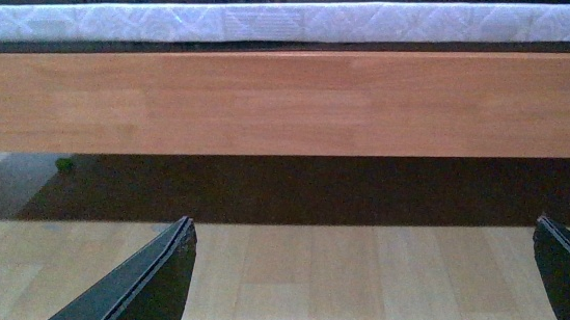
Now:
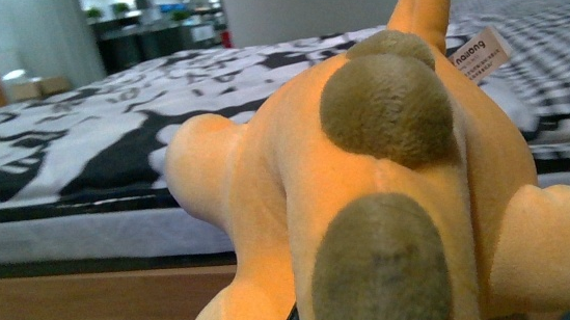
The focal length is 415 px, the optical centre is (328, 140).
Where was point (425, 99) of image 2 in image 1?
moved
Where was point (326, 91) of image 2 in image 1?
moved
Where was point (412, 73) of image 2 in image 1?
moved
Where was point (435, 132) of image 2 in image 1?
moved
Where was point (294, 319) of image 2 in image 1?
on the gripper
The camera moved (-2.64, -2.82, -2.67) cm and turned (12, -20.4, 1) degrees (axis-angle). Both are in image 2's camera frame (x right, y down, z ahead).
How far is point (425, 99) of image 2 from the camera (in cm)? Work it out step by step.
Match in image 1: it moved, so can't triangulate
Depth ≈ 7.1 cm
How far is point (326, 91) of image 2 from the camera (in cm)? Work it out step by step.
Match in image 1: it moved, so can't triangulate
Depth ≈ 7.8 cm
